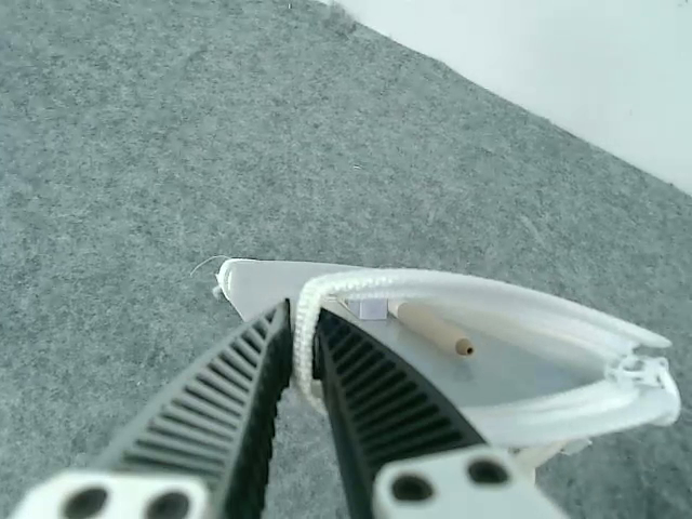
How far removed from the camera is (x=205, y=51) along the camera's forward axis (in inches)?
14.83

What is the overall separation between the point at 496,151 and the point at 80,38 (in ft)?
1.070

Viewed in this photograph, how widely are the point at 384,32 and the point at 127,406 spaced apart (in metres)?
0.349

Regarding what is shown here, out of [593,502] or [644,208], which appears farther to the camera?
[644,208]

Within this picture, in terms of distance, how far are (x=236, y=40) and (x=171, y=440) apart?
14.49 inches

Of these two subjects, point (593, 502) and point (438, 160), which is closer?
point (593, 502)

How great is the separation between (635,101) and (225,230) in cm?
34.2

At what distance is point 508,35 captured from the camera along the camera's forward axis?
1.299ft

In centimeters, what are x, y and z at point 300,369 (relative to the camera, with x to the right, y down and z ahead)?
(-1.1, 2.7, 12.6)

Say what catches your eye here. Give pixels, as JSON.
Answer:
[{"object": "wooden pencil", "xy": [433, 329]}]

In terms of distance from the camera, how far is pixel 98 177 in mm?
320

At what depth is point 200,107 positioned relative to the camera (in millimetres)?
355

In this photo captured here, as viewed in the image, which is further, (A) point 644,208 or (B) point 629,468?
(A) point 644,208

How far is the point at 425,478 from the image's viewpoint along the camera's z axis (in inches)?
2.94

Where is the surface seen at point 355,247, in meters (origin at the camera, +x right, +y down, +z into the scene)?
(0.007, -0.012, 0.332)

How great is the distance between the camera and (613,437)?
30.2cm

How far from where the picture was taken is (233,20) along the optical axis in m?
0.394

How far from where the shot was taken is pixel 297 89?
1.239 feet
